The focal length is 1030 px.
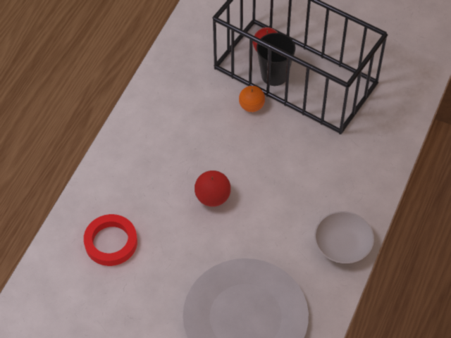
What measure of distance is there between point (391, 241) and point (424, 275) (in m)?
0.146

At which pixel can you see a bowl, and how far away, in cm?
(344,237), 217.6 cm

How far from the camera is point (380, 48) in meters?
2.456

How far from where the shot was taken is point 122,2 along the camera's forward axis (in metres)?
3.627

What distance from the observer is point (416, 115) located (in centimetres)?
235.1

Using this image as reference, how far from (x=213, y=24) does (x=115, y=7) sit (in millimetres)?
1397

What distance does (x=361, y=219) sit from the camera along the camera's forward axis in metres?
2.173

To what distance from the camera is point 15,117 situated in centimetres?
336.3

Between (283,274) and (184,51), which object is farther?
(184,51)

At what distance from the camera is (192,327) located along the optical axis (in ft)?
6.751

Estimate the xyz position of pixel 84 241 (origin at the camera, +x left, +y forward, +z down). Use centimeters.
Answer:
(29.5, 215.3, 15.2)

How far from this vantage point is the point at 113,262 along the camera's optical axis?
84.10 inches

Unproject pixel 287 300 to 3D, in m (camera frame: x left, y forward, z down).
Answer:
(-0.127, 2.092, 0.268)

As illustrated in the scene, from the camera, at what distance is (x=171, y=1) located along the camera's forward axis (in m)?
3.629

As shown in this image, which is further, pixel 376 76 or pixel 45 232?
pixel 376 76

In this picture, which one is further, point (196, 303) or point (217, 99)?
point (217, 99)

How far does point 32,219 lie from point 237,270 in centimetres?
120.0

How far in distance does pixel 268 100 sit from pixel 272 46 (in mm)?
185
